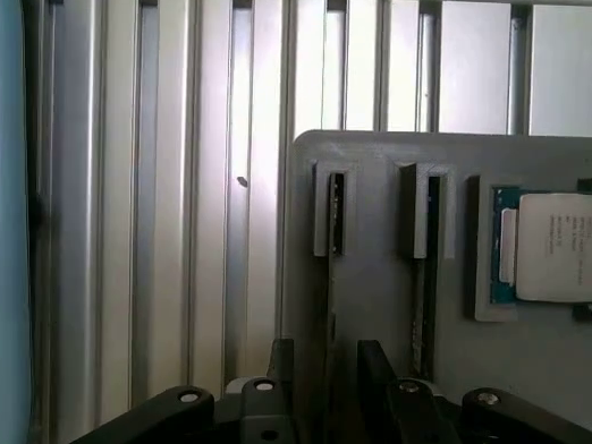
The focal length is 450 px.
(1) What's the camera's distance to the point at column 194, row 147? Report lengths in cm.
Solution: About 19.2 centimeters
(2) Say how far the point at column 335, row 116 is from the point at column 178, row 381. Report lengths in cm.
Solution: About 13.3 centimeters
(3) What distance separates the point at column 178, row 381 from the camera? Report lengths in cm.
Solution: About 19.3 centimeters
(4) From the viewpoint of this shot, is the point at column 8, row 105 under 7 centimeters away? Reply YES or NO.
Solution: NO
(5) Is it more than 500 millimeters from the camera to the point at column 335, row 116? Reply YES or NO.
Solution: NO
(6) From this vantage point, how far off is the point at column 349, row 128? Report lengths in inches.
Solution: About 7.5 inches
